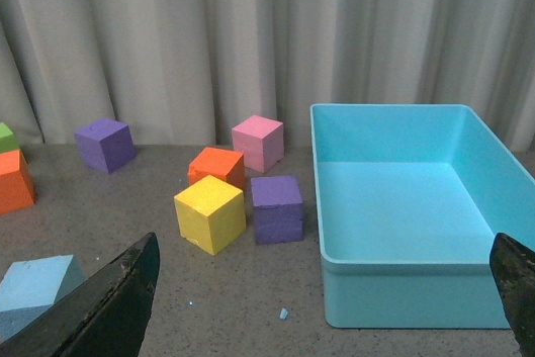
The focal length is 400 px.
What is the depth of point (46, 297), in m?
0.345
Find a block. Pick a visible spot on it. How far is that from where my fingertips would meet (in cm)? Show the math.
Where the fingertips would meet: pixel (315, 244), depth ≈ 10.0 cm
Block: pixel (209, 208), depth ≈ 45.0 cm
Forward = object depth - fingertip depth = 45.0 - 10.0 = 35.0 cm
Right of the fingertips ≈ -9.0 cm
Down from the fingertips ≈ 3.9 cm
Distance = sqrt(forward^2 + right^2 + down^2) = sqrt(35.0^2 + (-9.0)^2 + 3.9^2) = 36.3 cm
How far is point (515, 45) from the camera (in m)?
0.645
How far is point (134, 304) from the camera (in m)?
0.085
